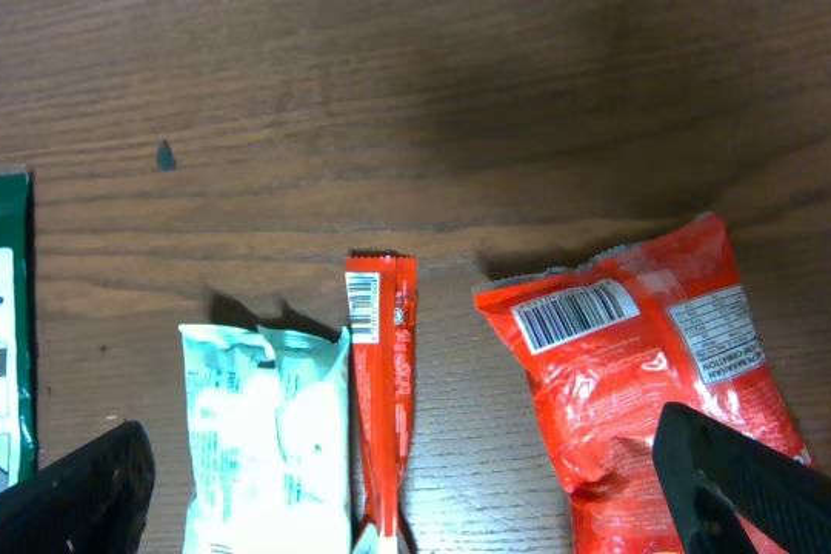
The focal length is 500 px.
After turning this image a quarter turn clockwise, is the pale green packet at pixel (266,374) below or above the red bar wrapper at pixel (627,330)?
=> Above.
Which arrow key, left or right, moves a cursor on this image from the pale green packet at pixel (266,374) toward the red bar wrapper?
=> Right.
